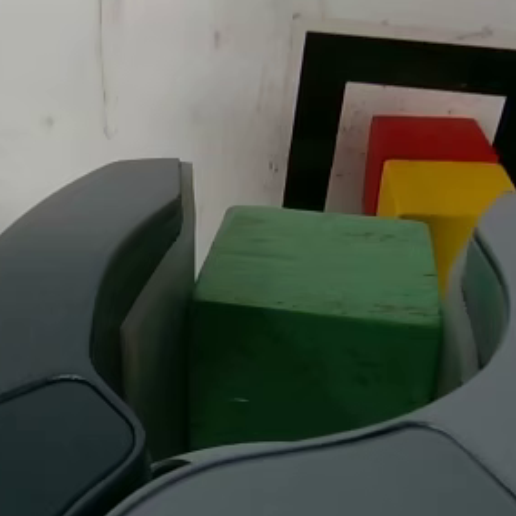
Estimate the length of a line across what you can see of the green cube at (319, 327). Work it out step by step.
Actual span ~ 3.8 cm
Edges: (191, 327), (440, 327)
Span in pixels = 440 - 191 = 249 px
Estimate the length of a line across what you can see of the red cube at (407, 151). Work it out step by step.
Actual span ~ 4.6 cm
Edges: (365, 169), (477, 122)
Span in pixels = sqrt((477 - 365)**2 + (169 - 122)**2) = 121 px
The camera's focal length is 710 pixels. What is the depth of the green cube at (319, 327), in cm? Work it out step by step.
Depth = focal length * actual span / span in pixels = 710 * 3.8 / 249 = 10.8 cm
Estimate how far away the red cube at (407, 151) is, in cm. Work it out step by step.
Depth = focal length * actual span / span in pixels = 710 * 4.6 / 121 = 27.0 cm
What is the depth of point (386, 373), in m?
0.11
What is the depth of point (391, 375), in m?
0.11
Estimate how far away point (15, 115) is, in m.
0.30
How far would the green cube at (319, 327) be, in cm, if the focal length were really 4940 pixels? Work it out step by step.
Depth = focal length * actual span / span in pixels = 4940 * 3.8 / 249 = 75.4 cm
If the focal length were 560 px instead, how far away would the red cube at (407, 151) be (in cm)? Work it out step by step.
Depth = focal length * actual span / span in pixels = 560 * 4.6 / 121 = 21.3 cm
